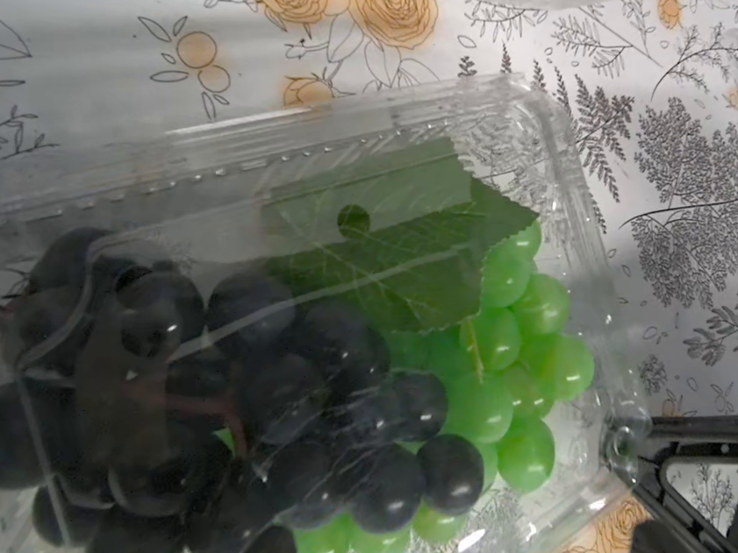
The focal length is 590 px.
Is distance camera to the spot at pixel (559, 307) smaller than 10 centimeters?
No
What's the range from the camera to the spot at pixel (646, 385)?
Depth: 27.6 centimeters.
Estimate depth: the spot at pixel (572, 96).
About 26.7 centimeters from the camera.
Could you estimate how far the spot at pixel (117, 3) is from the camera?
Looks like 19.2 centimeters.
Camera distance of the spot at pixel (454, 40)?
It's 24.1 centimeters away.
